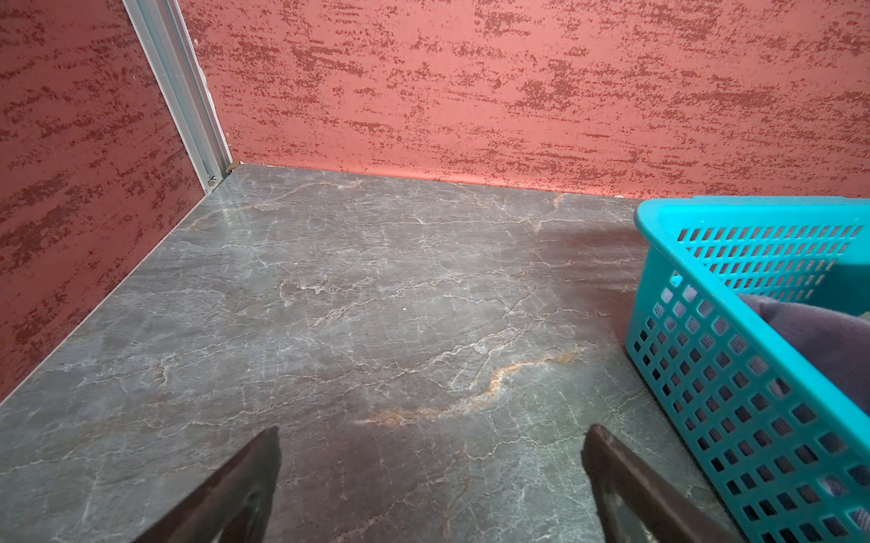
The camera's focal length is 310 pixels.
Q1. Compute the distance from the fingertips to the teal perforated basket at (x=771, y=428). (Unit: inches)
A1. 6.4

